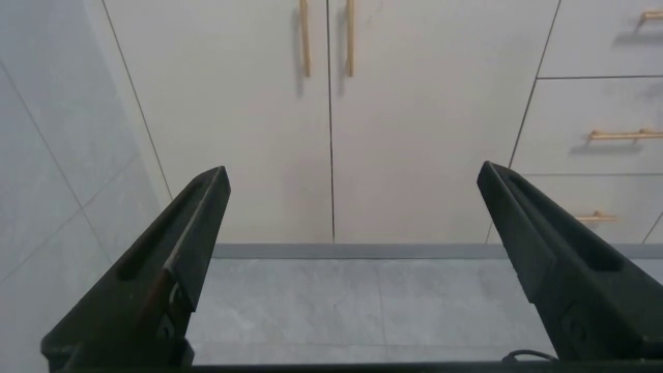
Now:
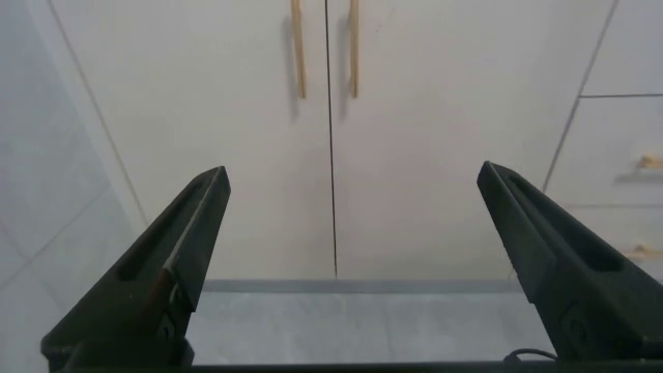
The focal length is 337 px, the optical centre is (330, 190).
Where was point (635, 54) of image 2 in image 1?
[579, 42]
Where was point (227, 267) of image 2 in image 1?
[237, 231]
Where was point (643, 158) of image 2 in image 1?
[593, 131]
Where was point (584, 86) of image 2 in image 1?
[540, 68]
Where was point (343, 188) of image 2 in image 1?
[340, 156]
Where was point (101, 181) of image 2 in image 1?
[132, 149]
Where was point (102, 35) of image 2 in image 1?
[142, 22]
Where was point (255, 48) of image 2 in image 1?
[269, 34]
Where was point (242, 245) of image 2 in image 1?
[252, 209]
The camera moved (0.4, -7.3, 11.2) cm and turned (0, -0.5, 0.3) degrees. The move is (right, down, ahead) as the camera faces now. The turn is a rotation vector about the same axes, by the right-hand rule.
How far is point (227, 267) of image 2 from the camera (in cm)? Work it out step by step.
Same point in image 1: (237, 231)
Lens distortion: small
With the camera's turn undone = (237, 231) rotated by (0, 0.5, -0.3) degrees = (240, 231)
Disparity in y = 231 - 267 = -36 px
Pixels from centre = 231 - 190 = 41 px
Depth = (focal length × move down - pixels from centre × move ahead) / disparity = (337 × (-7.3) - 41 × 11.2) / (-36) = (-2460.1 - 459.2) / (-36) = -2919.3 / (-36) = 81.1 cm
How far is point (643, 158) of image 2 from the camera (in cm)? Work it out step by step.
Same point in image 1: (593, 131)
Lens distortion: small
With the camera's turn undone = (593, 131) rotated by (0, 0.5, -0.3) degrees = (597, 129)
Disparity in x = 597 - 643 = -46 px
Pixels from centre = 597 - 330 = 267 px
Depth = (focal length × move right - pixels from centre × move ahead) / disparity = (337 × 0.4 - 267 × 11.2) / (-46) = (134.8 - 2990.4) / (-46) = -2855.6 / (-46) = 62.1 cm
